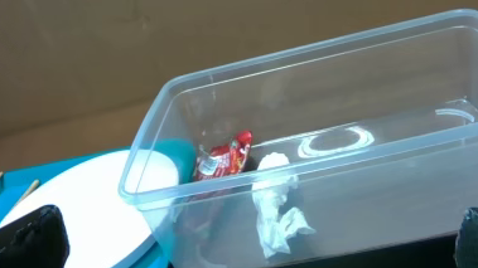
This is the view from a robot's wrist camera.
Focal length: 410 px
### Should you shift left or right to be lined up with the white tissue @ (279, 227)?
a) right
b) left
a

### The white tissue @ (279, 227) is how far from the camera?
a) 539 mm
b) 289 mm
b

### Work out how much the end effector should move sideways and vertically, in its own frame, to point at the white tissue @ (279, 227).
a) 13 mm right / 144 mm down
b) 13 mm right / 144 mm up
a

